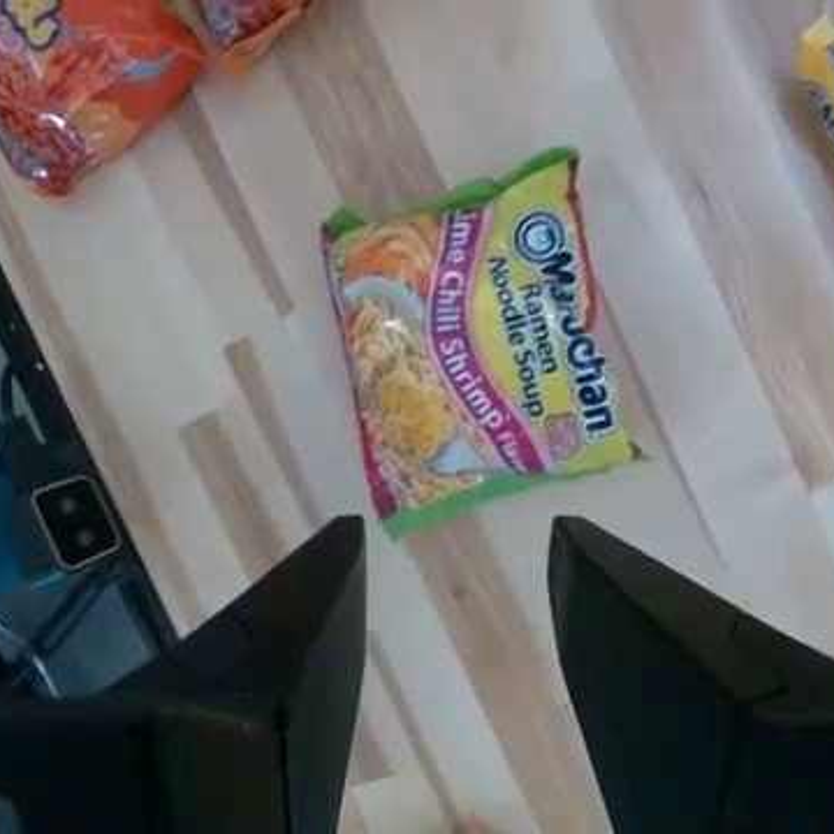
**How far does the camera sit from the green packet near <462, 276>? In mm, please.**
Maybe 307 millimetres.

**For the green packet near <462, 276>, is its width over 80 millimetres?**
Yes

